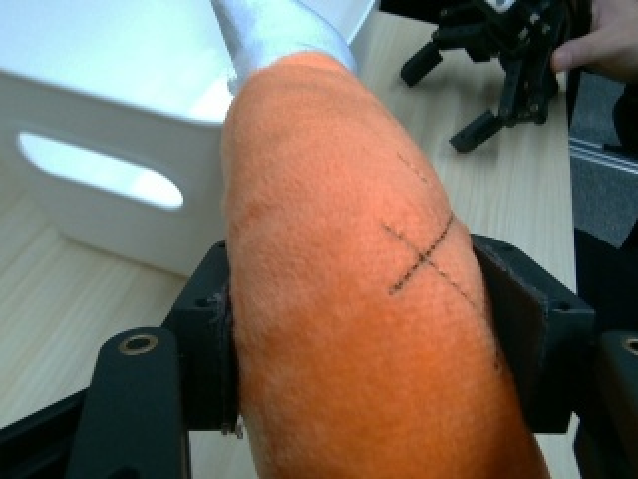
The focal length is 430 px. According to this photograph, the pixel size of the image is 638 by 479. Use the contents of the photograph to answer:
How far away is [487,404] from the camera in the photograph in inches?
2.68

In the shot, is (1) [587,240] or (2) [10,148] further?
(1) [587,240]

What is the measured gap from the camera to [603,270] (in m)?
0.413

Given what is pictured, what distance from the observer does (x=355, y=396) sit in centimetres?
6.4

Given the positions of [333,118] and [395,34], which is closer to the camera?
[333,118]

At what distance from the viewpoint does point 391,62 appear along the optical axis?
0.443m

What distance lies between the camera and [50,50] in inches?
10.50

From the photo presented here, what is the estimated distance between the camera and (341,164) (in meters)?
0.079

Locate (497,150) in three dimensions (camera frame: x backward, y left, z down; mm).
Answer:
(-380, -158, -79)

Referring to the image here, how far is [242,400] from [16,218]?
0.998 feet

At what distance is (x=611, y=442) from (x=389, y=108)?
37.4cm

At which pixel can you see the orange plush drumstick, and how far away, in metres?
[349,300], 0.068 metres

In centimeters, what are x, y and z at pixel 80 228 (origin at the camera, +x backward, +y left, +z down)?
(-26.3, 14.5, -0.7)

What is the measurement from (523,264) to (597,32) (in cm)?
34.7

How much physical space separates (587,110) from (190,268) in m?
1.683

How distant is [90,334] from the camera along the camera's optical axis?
258 millimetres

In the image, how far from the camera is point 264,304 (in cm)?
7.2

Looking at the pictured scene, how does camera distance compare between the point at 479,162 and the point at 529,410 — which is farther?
the point at 479,162
